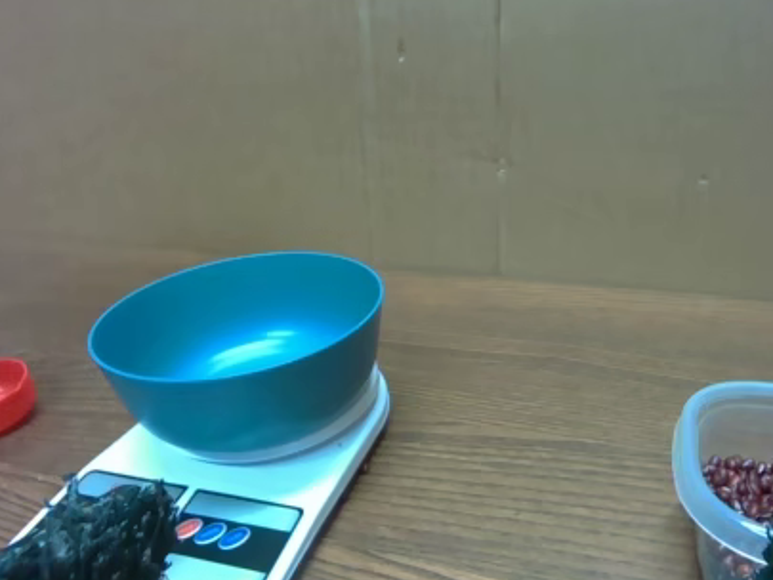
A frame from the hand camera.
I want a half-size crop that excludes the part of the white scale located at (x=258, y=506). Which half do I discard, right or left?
Left.
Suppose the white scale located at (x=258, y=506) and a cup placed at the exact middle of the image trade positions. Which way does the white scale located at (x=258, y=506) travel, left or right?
Right.
